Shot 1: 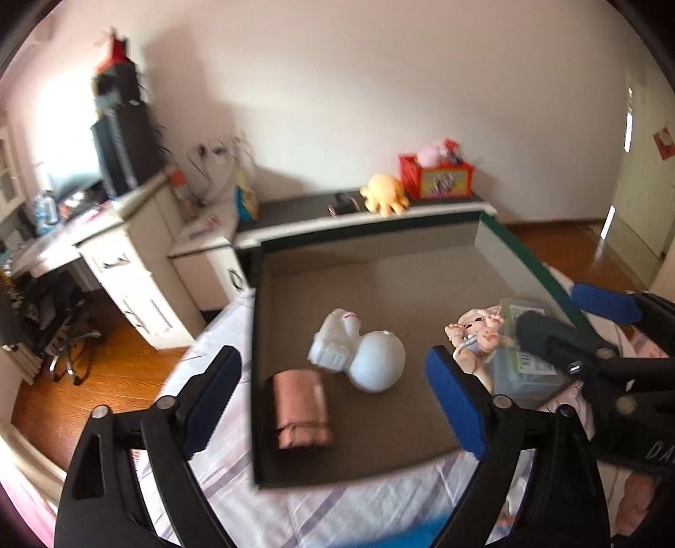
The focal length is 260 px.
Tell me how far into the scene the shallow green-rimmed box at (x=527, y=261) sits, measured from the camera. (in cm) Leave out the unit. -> 21.7
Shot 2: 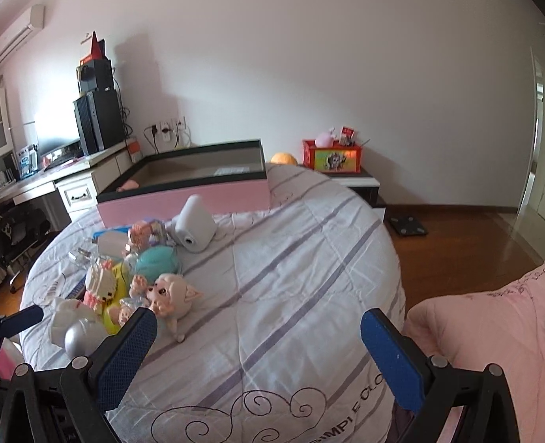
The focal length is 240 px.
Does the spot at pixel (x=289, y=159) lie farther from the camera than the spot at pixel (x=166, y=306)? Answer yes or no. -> Yes
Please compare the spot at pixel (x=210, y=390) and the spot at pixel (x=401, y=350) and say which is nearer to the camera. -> spot at pixel (x=401, y=350)
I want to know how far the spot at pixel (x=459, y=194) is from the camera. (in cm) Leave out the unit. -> 171.8
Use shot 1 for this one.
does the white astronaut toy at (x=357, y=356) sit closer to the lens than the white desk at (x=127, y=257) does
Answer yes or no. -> Yes
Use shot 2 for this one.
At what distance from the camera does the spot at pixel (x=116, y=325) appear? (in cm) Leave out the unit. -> 16.0
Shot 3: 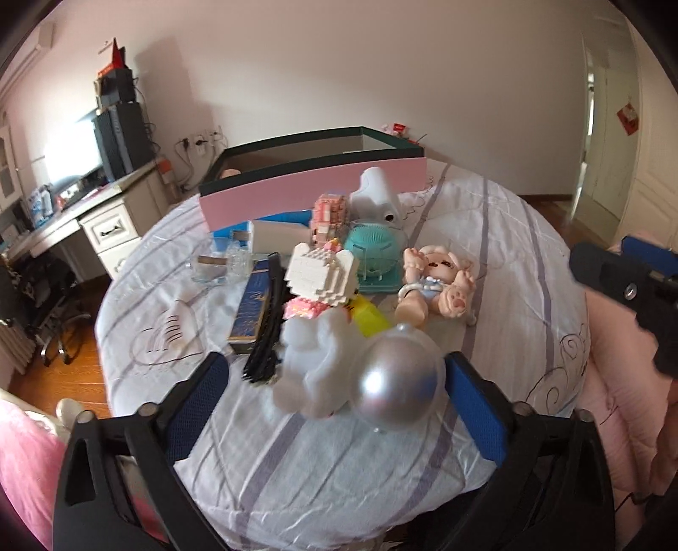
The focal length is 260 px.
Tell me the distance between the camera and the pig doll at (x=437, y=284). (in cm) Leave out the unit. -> 13.5
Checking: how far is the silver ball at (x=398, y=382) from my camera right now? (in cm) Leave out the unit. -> 8.9
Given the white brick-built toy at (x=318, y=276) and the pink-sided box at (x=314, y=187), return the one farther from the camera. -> pink-sided box
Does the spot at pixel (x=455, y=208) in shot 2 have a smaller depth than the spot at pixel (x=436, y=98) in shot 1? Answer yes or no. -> No
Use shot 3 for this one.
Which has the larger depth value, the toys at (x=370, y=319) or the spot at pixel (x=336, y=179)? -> spot at pixel (x=336, y=179)
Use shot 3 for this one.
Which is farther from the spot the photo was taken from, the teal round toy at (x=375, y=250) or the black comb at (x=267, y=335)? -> teal round toy
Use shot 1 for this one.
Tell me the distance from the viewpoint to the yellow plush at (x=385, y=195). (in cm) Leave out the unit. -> 100.8
